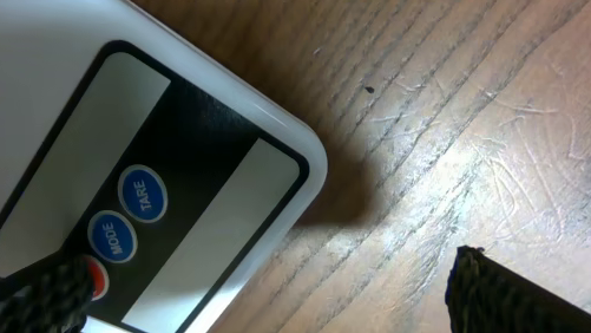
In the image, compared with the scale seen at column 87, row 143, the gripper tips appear lower.
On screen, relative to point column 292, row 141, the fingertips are lower.
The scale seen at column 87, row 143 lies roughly 2.1 in from the fingertips.
